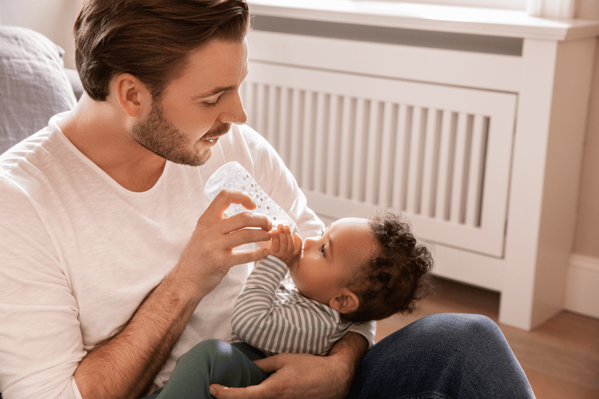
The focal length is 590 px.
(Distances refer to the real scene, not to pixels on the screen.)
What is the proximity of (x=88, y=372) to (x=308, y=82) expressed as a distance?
1631mm

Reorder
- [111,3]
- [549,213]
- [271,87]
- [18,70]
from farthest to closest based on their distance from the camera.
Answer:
[271,87]
[549,213]
[18,70]
[111,3]

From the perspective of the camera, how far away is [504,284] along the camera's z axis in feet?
6.67

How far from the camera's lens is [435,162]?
2174 mm

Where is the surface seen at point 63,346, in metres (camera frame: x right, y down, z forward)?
(-0.37, 0.23, 0.93)

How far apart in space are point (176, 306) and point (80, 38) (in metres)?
0.50

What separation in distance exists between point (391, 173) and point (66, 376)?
1.60m

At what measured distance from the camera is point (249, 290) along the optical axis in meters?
1.13

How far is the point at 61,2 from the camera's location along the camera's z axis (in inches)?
93.5

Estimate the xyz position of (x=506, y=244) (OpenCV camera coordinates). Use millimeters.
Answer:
(709, 155, 2012)

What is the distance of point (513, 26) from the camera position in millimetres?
1813

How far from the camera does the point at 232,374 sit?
99 cm

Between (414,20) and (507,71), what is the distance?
359 mm

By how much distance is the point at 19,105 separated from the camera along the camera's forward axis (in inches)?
51.6

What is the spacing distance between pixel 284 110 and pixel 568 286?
1300 mm

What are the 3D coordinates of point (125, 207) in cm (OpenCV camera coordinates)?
(-31, 2, 105)

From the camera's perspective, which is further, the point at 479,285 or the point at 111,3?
the point at 479,285

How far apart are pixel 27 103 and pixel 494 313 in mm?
1672

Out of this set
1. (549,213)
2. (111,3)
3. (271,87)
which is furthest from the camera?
(271,87)

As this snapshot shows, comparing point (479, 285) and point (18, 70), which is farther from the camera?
point (479, 285)

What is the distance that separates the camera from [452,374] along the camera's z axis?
39.1 inches

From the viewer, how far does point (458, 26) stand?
6.29 ft
